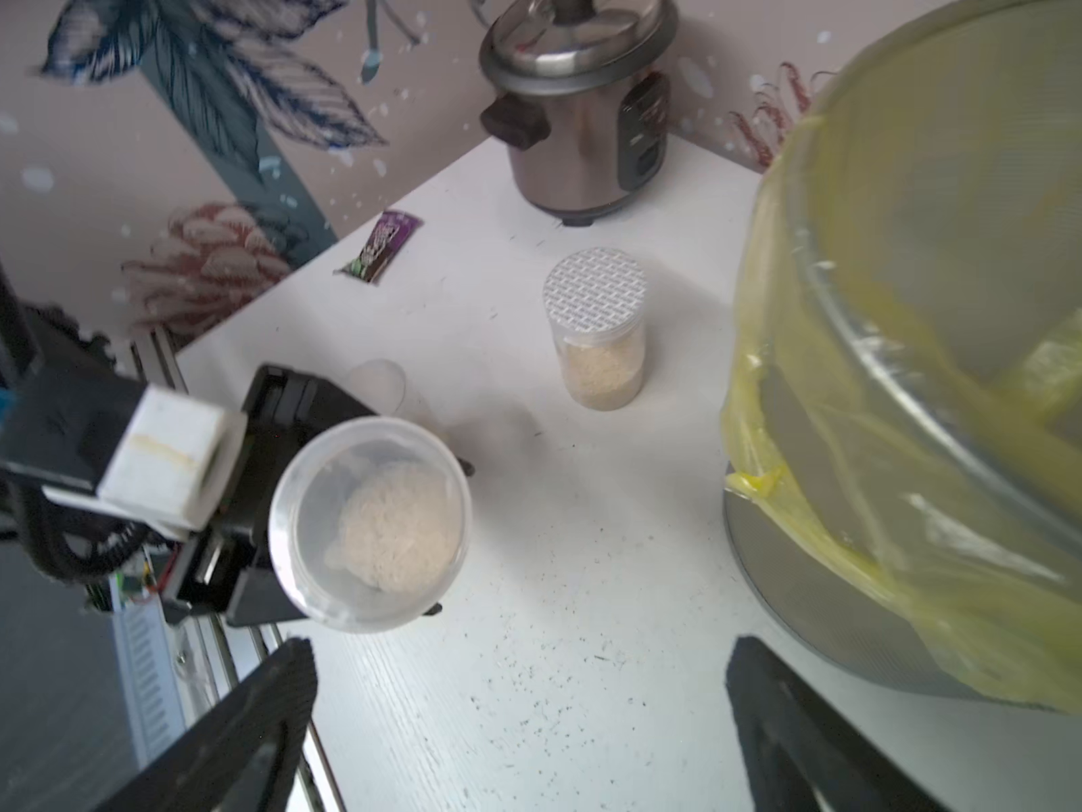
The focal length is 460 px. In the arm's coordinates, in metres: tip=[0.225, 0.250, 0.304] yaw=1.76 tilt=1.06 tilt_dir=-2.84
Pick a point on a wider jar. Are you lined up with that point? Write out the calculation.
Wider jar: at (594, 289)
Where the gripper would land, going straight down: (599, 709)
Gap right in the image: about 0.026 m
Gap up in the image: about 0.262 m
Image right, in the arm's axes = (cos(yaw), sin(yaw)) = (cos(1.76), sin(1.76)) = (-0.188, 0.982)
Image up, in the arm's axes = (-sin(yaw), cos(yaw)) = (-0.982, -0.188)
Move = gap right * image right + gap up * image up = 0.026 * (-0.188, 0.982) + 0.262 * (-0.982, -0.188) = (-0.262, -0.024) m
New position = tip + move = (0.225, 0.250) + (-0.262, -0.024) = (-0.037, 0.226) m
Distance to move = sqrt((-0.262)^2 + (-0.024)^2) = 0.263 m
Lined up (within 0.02 m)? 0.263 >= 0.02, so no
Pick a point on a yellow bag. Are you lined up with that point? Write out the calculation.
Yellow bag: at (928, 342)
Where the gripper would land, going straight down: (599, 709)
Gap right in the image: about 0.110 m
Gap up in the image: about 0.072 m
Image right, in the arm's axes = (cos(yaw), sin(yaw)) = (cos(1.76), sin(1.76)) = (-0.188, 0.982)
Image up, in the arm's axes = (-sin(yaw), cos(yaw)) = (-0.982, -0.188)
Move = gap right * image right + gap up * image up = 0.110 * (-0.188, 0.982) + 0.072 * (-0.982, -0.188) = (-0.091, 0.094) m
New position = tip + move = (0.225, 0.250) + (-0.091, 0.094) = (0.134, 0.344) m
Distance to move = sqrt((-0.091)^2 + 0.094^2) = 0.131 m
Lined up (within 0.02 m)? 0.131 >= 0.02, so no
